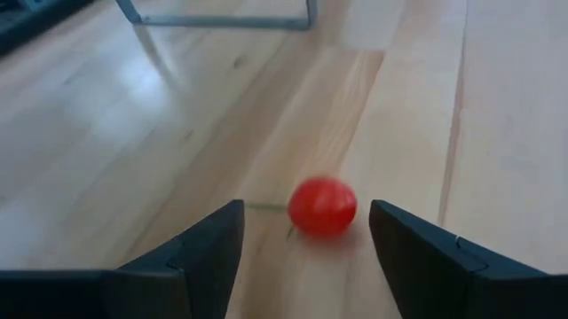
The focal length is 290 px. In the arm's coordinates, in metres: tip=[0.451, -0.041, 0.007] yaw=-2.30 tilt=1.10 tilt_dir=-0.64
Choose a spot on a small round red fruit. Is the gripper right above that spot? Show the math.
Small round red fruit: at (323, 206)
Spot straight below the gripper: (312, 212)
Offset right in the image ~ 0.005 m
Offset up in the image ~ -0.001 m
Image right, in the arm's axes = (cos(yaw), sin(yaw)) = (cos(-2.30), sin(-2.30)) = (-0.666, -0.746)
Image up, in the arm's axes = (-sin(yaw), cos(yaw)) = (0.746, -0.666)
Move = offset right * image right + offset up * image up = 0.005 * (-0.666, -0.746) + (-0.001) * (0.746, -0.666) = (-0.004, -0.003) m
New position = tip + move = (0.451, -0.041) + (-0.004, -0.003) = (0.447, -0.044) m
Length of the move = sqrt((-0.004)**2 + (-0.003)**2) = 0.005 m
Lined up (within 0.02 m)? 0.005 < 0.02, so yes
